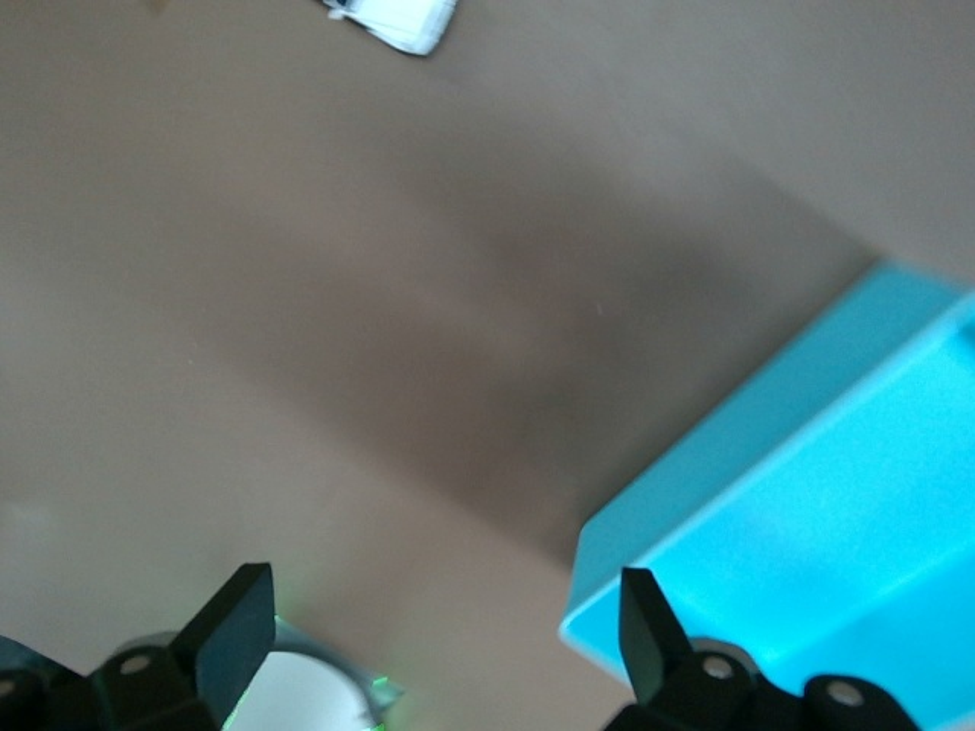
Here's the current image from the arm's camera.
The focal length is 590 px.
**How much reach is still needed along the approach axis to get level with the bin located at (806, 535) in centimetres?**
about 28.0 cm

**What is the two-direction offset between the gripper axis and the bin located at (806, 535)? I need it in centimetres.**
right 25.9 cm; down 10.4 cm

